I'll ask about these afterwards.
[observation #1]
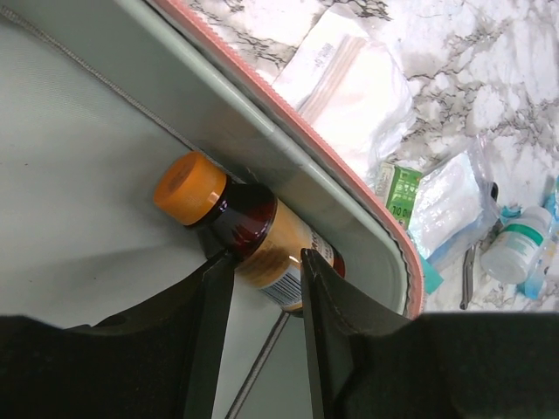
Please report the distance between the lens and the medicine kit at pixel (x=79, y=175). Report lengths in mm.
~146 millimeters
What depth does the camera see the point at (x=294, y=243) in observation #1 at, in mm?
~156 millimeters
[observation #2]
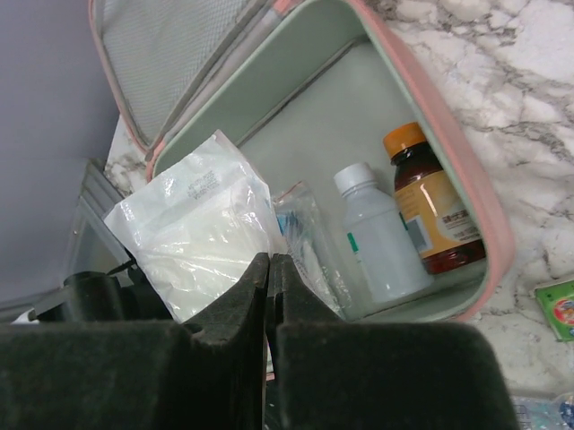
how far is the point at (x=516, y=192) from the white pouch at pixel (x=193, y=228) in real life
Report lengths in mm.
~210 millimeters
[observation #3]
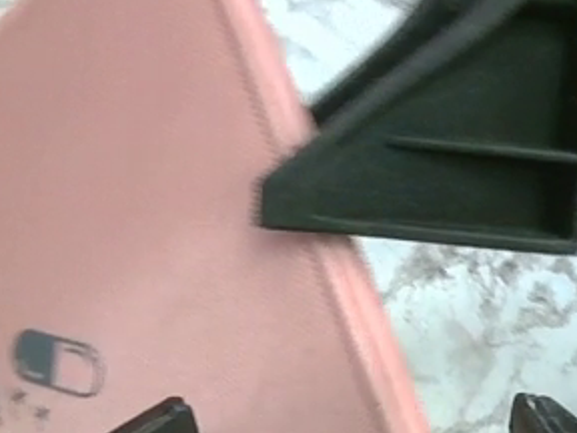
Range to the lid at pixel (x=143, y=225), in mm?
~233 millimeters
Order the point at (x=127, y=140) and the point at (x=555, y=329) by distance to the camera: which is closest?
the point at (x=127, y=140)
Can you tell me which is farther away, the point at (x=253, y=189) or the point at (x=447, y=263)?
the point at (x=447, y=263)
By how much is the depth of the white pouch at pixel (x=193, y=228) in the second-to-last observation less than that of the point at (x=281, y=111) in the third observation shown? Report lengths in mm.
44 millimeters
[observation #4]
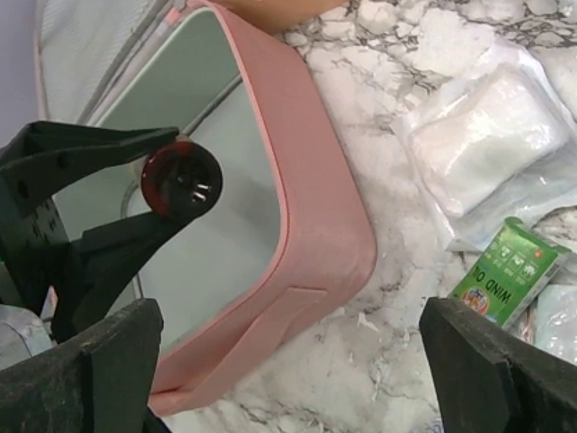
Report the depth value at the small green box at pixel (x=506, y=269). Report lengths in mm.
~270 millimeters
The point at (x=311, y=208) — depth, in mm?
~308 millimeters
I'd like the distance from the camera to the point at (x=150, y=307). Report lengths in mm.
~141 millimeters
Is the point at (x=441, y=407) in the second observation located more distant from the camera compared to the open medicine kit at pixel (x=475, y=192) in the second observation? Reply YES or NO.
NO
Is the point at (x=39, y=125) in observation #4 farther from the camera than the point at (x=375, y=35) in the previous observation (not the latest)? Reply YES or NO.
NO
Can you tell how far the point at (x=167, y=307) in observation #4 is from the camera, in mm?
~476 millimeters
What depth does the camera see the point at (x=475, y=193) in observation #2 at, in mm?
~175 millimeters
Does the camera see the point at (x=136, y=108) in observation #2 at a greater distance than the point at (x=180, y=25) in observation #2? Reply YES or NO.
YES
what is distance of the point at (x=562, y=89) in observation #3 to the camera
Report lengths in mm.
~194 millimeters
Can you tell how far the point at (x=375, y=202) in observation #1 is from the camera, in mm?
~130 millimeters
